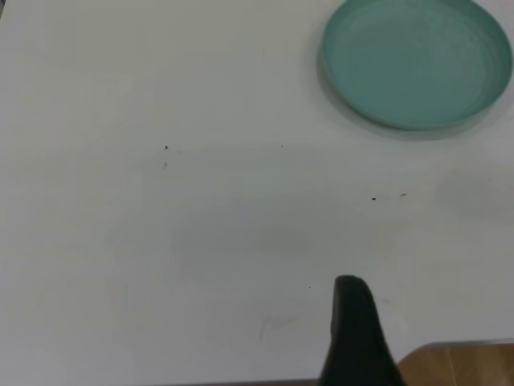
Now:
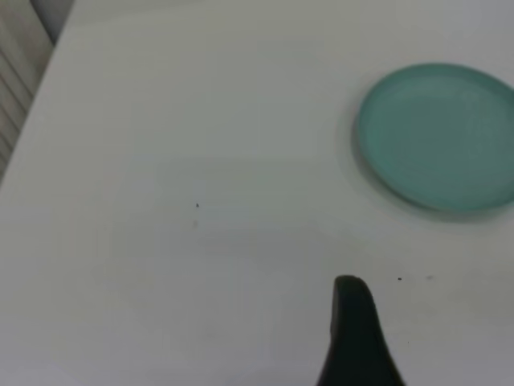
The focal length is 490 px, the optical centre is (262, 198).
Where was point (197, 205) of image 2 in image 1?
[166, 149]
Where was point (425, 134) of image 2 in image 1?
[390, 60]
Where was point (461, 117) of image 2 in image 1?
[424, 40]
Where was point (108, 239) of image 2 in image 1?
[79, 189]
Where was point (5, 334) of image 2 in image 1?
out of view
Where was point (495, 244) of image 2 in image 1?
[466, 158]
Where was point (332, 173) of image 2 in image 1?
[299, 106]
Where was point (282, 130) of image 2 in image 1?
[246, 69]
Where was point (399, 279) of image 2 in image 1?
[372, 199]
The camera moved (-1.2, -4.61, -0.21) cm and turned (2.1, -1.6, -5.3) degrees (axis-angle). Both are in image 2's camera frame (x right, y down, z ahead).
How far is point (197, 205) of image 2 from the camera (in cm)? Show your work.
Match in image 1: (166, 149)
Lens distortion: small
Without the rotation = (166, 149) rotated by (-2.1, 1.6, 5.3) degrees = (184, 159)
Disparity in y = 159 - 205 = -46 px
Pixels from centre = 159 - 198 = -39 px
Depth = (focal length * move down - pixels from centre * move ahead) / disparity = (490 * (-4.61) - (-39) * (-0.21)) / (-46) = (-2258.9 - 8.19) / (-46) = -2267.09 / (-46) = 49.3 cm
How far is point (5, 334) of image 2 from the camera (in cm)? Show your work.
Match in image 1: out of view, so can't triangulate
Depth by eye ≈ 43.7 cm
